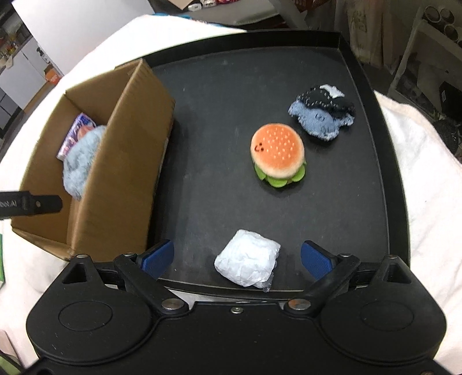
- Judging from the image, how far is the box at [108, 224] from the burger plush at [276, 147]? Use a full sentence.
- In the real scene, the box at [108, 224] and the burger plush at [276, 147] are separated by 6.0 inches, point to point.
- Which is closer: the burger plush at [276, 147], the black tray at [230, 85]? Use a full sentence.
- Of the burger plush at [276, 147] and the black tray at [230, 85], the camera is closer to the burger plush.
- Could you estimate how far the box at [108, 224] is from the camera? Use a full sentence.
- The box at [108, 224] lies at roughly 5.6 inches from the camera.
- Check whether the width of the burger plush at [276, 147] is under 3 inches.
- yes
